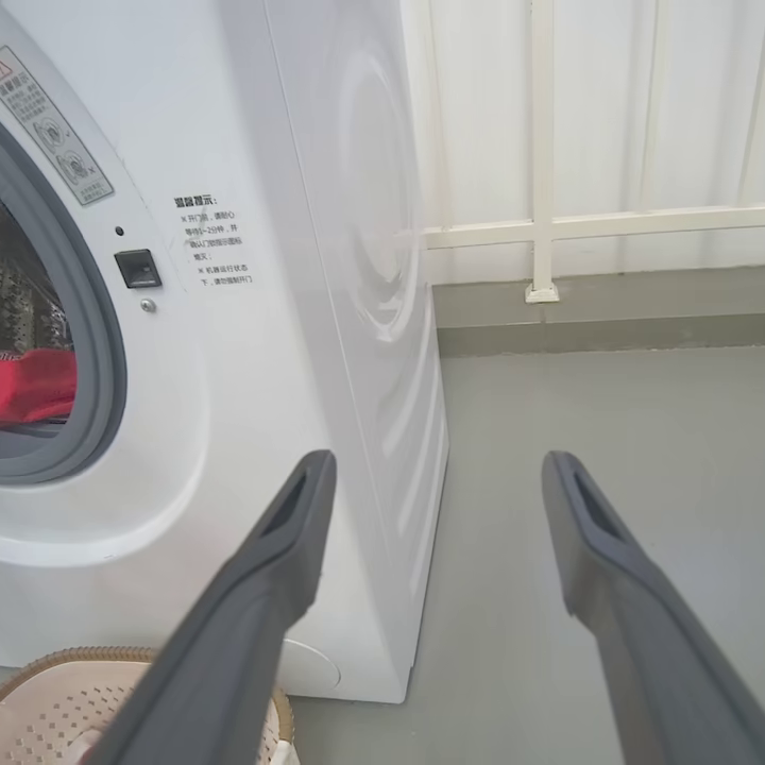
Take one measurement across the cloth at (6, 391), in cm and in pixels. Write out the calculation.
Physical span ≈ 6.6 cm
Edge pixels: (4, 351), (8, 425)
Span in pixels = √((8 - 4)² + (425 - 351)²) = 74 px
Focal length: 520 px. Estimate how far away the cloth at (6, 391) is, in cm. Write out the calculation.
Distance = focal length · physical span / span in pixels = 520 · 6.6 / 74 = 46.4 cm
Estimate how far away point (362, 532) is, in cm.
37.4
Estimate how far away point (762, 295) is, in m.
1.01
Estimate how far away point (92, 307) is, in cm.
30.9
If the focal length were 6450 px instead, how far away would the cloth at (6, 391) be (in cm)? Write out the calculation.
Distance = focal length · physical span / span in pixels = 6450 · 6.6 / 74 = 575.3 cm
